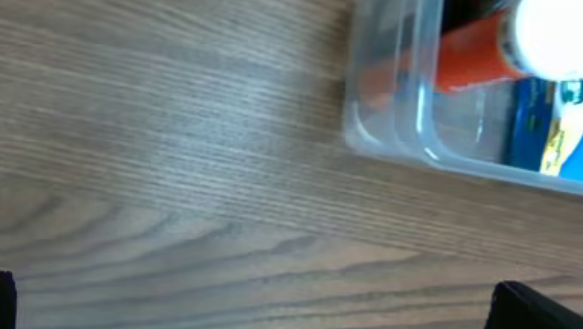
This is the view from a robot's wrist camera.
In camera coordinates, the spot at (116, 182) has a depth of twenty-six centimetres.
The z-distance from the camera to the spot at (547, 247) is thirty-four centimetres.
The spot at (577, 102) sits thirty centimetres from the camera.
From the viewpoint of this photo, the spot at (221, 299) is twenty-seven centimetres away.
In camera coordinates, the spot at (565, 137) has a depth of thirty centimetres.
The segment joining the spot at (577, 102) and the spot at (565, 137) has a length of two centimetres.
